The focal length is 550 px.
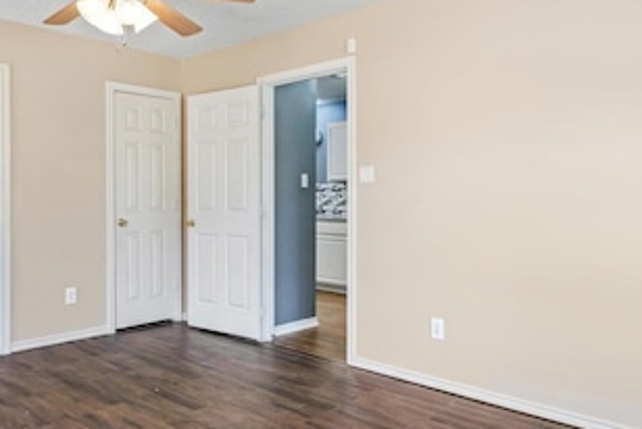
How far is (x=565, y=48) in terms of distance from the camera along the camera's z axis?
3.07m

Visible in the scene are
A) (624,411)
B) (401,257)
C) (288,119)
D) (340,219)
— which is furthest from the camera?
(340,219)

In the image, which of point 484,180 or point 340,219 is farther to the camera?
point 340,219

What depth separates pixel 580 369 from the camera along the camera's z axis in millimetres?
3091

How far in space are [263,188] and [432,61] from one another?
5.42 feet

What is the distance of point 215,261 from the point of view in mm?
4729

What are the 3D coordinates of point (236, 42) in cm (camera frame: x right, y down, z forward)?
(-74, -149, 458)

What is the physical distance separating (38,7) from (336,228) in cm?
424

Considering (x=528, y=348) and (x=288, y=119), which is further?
(x=288, y=119)

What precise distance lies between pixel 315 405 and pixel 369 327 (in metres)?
0.83

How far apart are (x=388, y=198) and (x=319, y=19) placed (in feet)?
4.77

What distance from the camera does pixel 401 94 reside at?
368 cm

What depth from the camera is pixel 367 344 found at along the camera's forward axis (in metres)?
3.89

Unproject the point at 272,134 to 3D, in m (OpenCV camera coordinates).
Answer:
(-0.43, -0.67, 4.47)

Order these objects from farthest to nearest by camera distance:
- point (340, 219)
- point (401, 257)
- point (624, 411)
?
point (340, 219) > point (401, 257) > point (624, 411)

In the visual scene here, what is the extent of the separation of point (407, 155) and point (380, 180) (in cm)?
26

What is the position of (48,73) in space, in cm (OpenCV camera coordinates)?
(-218, -113, 407)

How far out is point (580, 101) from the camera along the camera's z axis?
304cm

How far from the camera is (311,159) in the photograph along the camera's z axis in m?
4.97

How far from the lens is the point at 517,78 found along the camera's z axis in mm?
3224

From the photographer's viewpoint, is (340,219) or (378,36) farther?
(340,219)

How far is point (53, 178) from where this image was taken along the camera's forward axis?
13.6 ft

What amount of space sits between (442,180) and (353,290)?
39.8 inches
